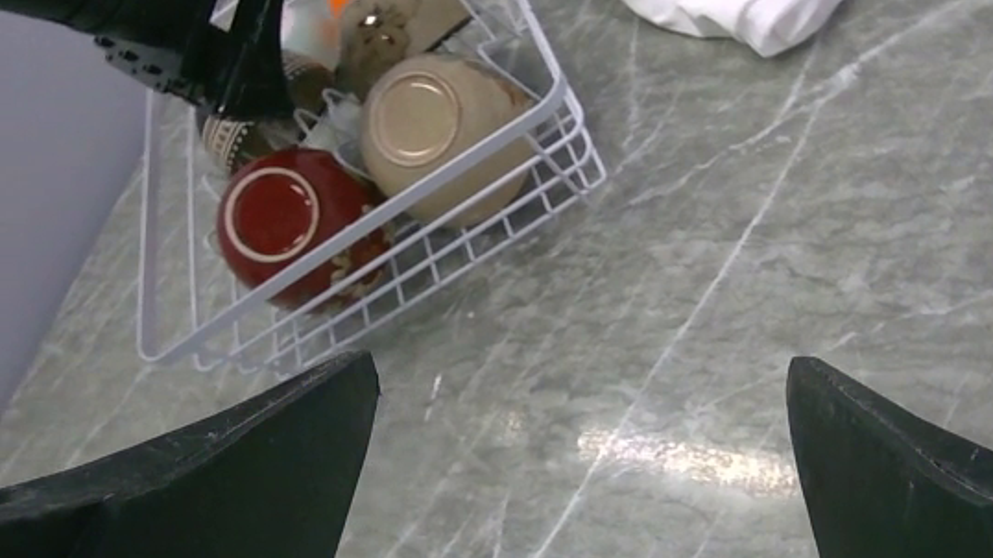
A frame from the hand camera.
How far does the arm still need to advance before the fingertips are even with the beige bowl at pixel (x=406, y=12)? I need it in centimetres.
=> Around 36.3 cm to go.
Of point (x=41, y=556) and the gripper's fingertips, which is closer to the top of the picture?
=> The gripper's fingertips are closer to the top edge than point (x=41, y=556).
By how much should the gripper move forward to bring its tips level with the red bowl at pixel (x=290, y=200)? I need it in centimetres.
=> 24.3 cm or so.
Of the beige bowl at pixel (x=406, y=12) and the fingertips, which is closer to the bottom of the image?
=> The fingertips are closer to the bottom edge than the beige bowl at pixel (x=406, y=12).
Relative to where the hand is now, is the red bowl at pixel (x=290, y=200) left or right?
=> Left, I think.
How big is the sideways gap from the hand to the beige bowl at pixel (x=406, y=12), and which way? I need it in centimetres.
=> For the beige bowl at pixel (x=406, y=12): 12.8 cm left.
